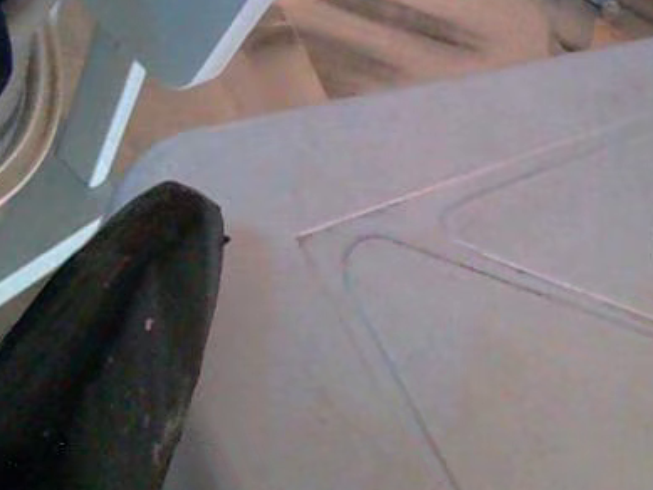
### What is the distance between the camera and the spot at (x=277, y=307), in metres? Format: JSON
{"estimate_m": 0.116}

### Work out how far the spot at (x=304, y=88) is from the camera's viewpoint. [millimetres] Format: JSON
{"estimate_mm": 1175}

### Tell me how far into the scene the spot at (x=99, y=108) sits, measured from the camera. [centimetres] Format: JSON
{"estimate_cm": 58.7}

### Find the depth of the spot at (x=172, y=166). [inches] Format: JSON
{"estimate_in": 4.8}

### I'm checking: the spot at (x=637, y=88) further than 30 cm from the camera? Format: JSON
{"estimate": false}

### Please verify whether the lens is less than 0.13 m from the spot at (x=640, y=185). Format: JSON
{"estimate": false}

